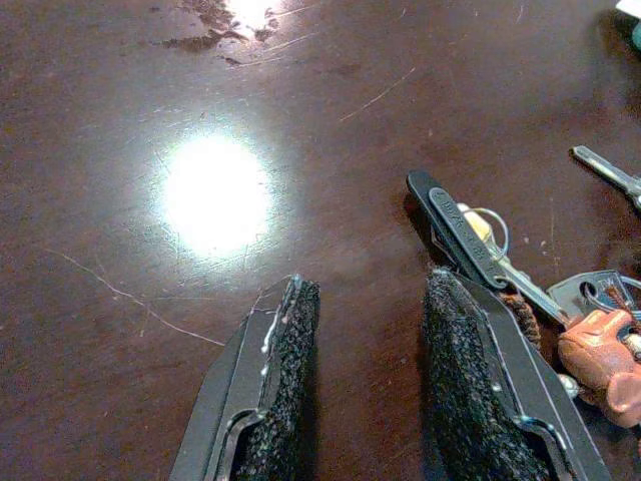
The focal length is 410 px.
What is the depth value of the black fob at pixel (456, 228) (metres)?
0.12 metres
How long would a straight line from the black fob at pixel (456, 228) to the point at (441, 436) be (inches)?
2 inches
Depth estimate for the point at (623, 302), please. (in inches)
5 inches
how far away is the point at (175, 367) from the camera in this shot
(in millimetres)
104 millimetres
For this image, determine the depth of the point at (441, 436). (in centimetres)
9 centimetres
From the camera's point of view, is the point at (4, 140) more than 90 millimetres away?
yes
